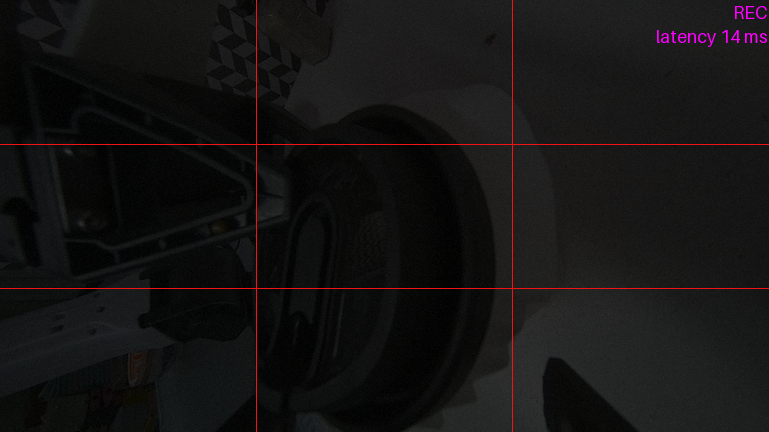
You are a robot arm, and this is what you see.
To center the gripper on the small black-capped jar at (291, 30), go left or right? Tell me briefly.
From what I can see, left.
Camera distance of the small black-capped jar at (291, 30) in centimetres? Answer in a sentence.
It's 37.2 cm away.
